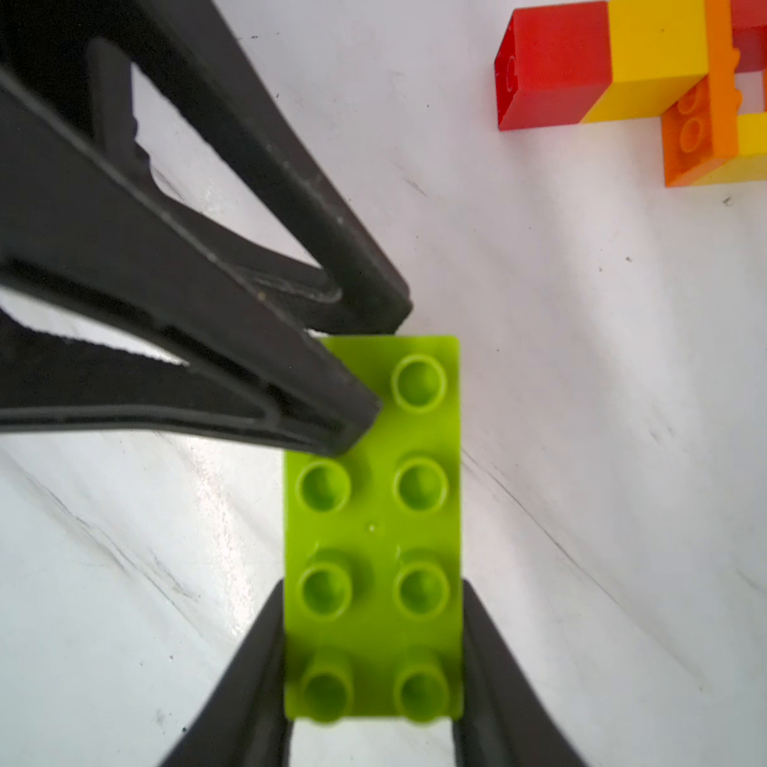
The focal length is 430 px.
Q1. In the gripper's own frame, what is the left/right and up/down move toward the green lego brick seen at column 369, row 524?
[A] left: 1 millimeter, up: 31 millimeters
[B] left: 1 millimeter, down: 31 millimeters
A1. A

